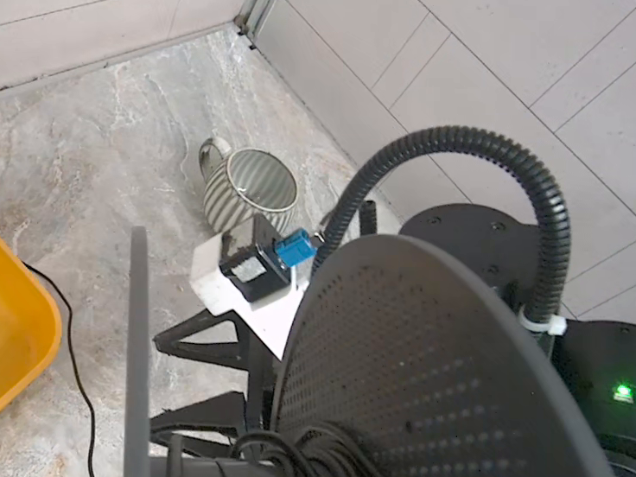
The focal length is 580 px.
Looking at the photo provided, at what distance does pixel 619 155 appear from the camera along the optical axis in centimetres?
76.6

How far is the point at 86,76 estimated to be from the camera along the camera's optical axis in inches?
28.03

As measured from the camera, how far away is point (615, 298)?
817mm

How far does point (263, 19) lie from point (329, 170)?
27.9cm

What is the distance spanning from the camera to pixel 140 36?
2.641ft

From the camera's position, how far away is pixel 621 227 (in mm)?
789

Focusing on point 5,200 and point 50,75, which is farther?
point 50,75

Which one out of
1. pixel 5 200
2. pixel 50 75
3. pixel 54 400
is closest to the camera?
pixel 54 400

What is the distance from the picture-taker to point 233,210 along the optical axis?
641mm

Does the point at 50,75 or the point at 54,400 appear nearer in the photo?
the point at 54,400

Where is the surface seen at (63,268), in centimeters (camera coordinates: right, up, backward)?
(-26.2, -2.9, -55.9)

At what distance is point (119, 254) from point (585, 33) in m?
0.534

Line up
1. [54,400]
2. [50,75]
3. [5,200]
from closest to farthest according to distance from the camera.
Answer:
[54,400] → [5,200] → [50,75]

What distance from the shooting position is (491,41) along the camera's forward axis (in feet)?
2.602

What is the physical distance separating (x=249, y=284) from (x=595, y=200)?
0.588 m

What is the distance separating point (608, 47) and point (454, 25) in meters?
0.157

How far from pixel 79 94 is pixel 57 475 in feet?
1.449

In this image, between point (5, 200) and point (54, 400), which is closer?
point (54, 400)

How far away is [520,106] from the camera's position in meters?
0.801

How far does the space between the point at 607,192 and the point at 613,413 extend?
514 millimetres

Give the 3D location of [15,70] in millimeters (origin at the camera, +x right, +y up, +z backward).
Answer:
(-370, 199, -657)

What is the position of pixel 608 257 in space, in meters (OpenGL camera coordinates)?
(0.307, -0.026, -0.806)

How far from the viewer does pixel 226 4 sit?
0.903 m
